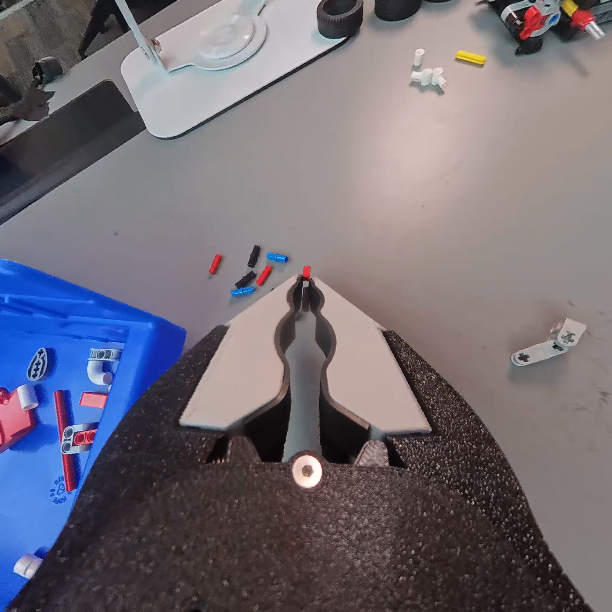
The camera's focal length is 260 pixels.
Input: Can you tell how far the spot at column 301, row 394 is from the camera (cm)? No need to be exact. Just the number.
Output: 15
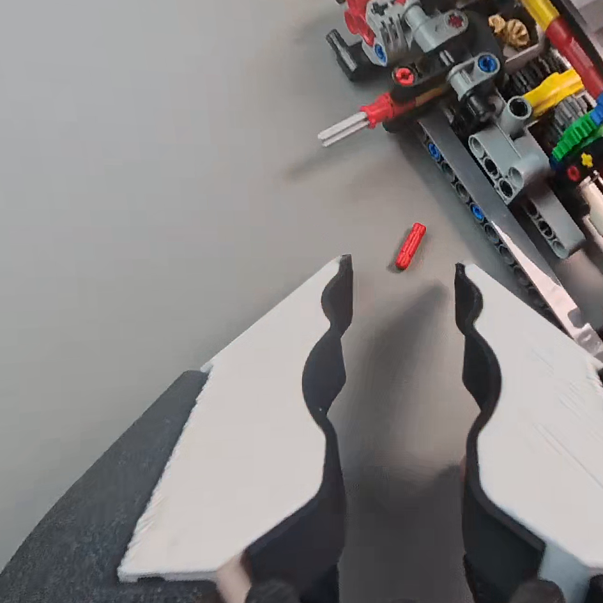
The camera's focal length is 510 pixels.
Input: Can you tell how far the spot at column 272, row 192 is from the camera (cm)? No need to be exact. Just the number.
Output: 17
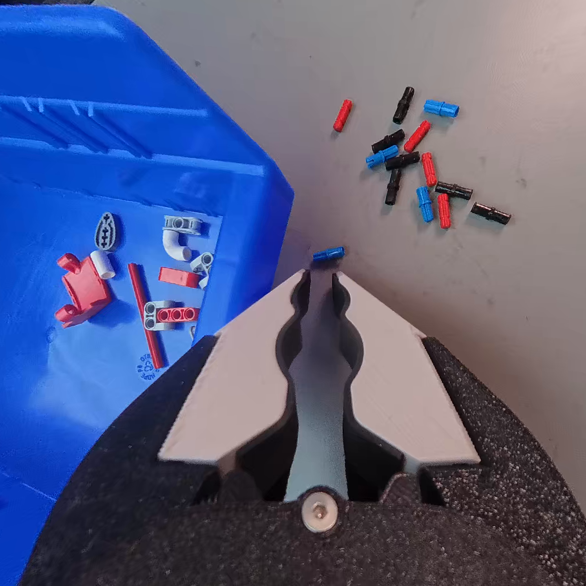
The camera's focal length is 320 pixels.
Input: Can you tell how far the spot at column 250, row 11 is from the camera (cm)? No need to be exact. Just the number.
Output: 20
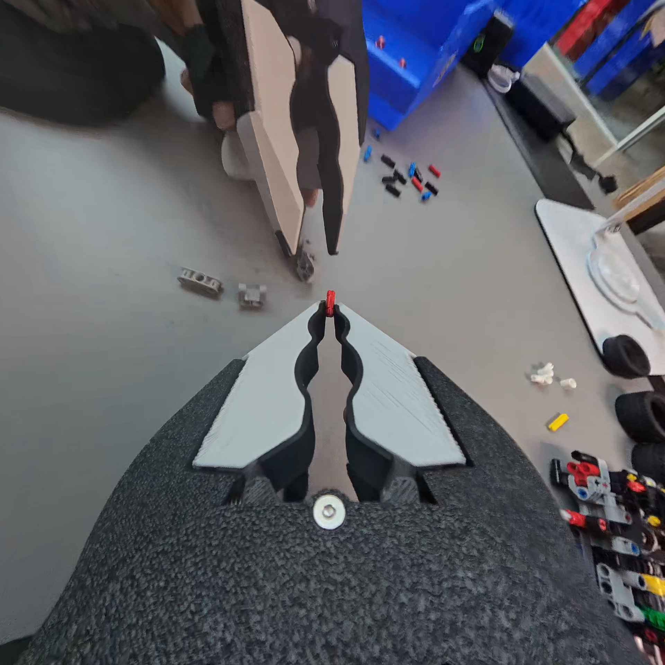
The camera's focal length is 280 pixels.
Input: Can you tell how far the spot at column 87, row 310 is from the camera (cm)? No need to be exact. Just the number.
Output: 15
